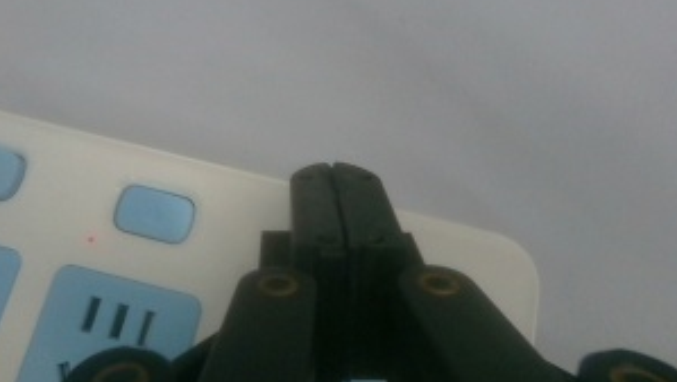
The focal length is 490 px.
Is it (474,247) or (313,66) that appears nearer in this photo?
(474,247)

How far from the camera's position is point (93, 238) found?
108 millimetres

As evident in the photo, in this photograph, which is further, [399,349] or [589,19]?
[589,19]

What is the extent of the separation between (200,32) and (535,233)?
124 mm

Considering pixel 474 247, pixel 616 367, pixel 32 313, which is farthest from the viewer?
pixel 474 247

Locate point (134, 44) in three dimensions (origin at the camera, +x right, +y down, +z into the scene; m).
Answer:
(-0.066, -0.048, 0.151)

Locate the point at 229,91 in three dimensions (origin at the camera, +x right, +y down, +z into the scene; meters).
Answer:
(-0.035, -0.032, 0.153)

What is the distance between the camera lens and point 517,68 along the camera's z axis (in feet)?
0.560

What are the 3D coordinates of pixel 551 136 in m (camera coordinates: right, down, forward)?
(0.068, -0.018, 0.167)

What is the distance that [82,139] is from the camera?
11.3cm

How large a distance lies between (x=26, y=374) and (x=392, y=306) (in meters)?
0.081

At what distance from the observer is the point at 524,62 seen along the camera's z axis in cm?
17.2

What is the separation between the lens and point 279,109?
15.4cm

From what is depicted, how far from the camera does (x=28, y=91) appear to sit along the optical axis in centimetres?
14.2

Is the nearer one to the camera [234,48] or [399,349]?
[399,349]

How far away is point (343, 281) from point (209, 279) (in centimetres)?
4.4

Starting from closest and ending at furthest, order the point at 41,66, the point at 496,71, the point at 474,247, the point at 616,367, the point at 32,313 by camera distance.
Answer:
the point at 616,367, the point at 32,313, the point at 474,247, the point at 41,66, the point at 496,71

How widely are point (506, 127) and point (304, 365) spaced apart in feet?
0.424

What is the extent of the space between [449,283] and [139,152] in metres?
0.080

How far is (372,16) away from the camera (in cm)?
16.6

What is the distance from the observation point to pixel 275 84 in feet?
0.511

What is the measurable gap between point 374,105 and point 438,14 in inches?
1.63

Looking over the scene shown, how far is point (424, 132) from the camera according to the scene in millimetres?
160
